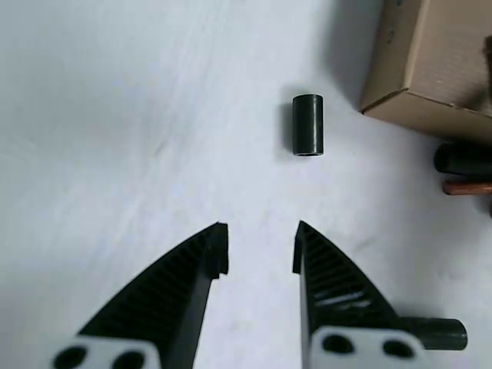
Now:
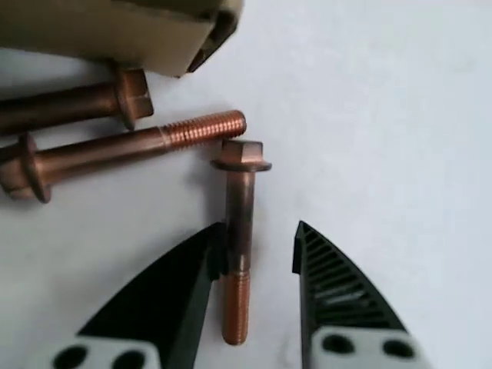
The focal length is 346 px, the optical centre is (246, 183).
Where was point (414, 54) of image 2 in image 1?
out of view
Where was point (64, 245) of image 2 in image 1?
[479, 242]
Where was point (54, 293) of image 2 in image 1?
[471, 267]
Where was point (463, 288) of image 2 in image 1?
out of view
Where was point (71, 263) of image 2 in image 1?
[481, 253]
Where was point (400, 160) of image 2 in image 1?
out of view
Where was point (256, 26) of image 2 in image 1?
out of view
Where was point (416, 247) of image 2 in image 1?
out of view
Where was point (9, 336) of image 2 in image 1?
[448, 284]
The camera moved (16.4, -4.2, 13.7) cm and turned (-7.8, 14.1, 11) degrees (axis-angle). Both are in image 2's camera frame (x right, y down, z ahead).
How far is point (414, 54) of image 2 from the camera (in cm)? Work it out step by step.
In image 1: out of view, so can't triangulate
Depth ≈ 18.6 cm
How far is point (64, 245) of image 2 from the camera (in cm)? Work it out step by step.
In image 1: (479, 242)
Lens distortion: small
With the camera's turn undone = (479, 242) rotated by (7.8, -14.1, -11) degrees = (372, 158)
Parallax in x = 372 - 64 = 308 px
Pixels from centre = 372 - 246 = 126 px
Depth = (focal length * move right - pixels from centre * move ahead) / parallax = (346 * 16.4 - 126 * 13.7) / 308 = (5674.4 - 1726.2) / 308 = 3948.2 / 308 = 12.8 cm
